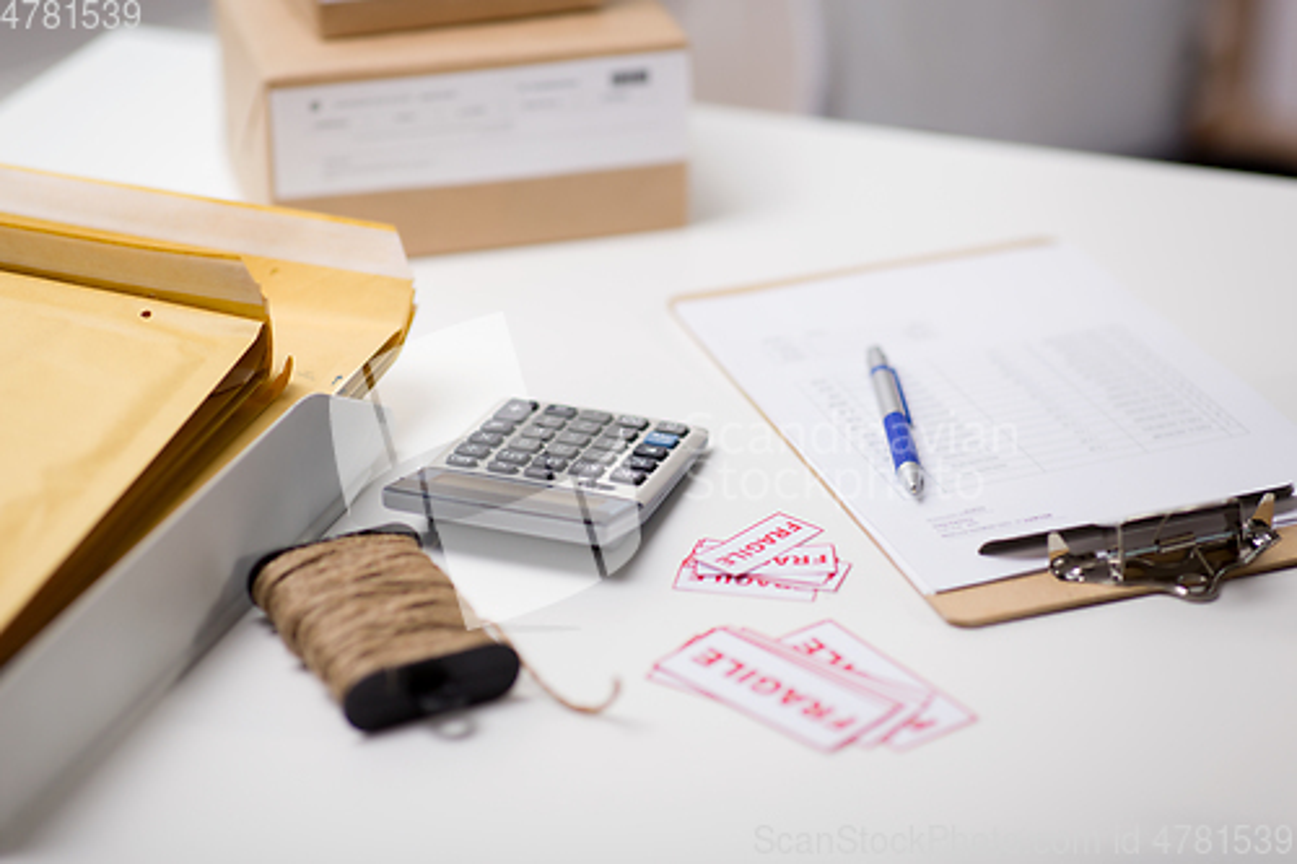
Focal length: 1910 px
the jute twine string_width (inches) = 3
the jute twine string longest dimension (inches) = 6
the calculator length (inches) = 6
